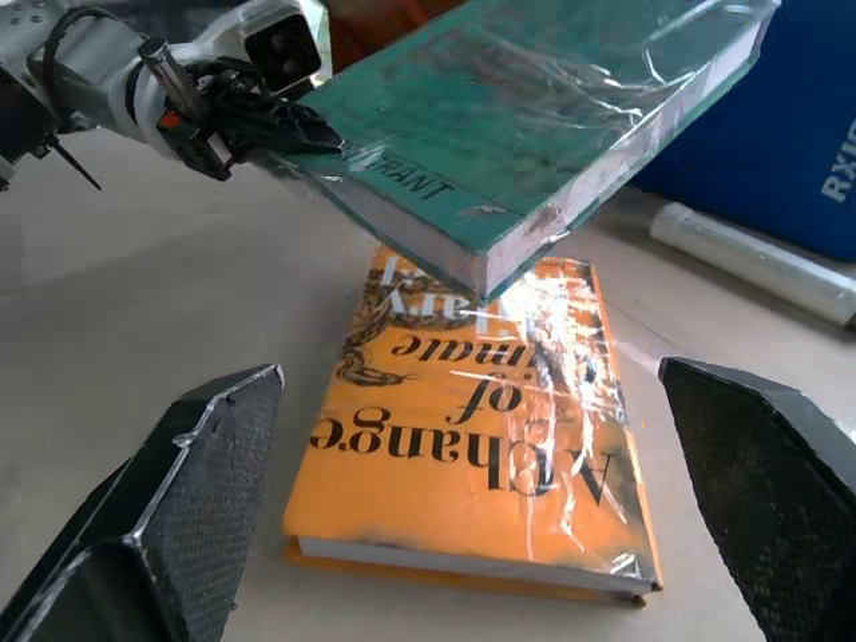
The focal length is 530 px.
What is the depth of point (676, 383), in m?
0.097
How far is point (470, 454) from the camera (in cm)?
23.8
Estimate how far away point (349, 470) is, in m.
0.229
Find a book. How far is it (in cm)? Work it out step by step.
Position in the image: (471, 455)
Edges: (324, 405), (629, 434)
Apparent span = sqrt((629 - 324)^2 + (434 - 405)^2) = 306 px
Actual span: about 14.8 cm
Distance from the camera = focal length * actual span / apparent span = 530 * 14.8 / 306 = 25.6 cm
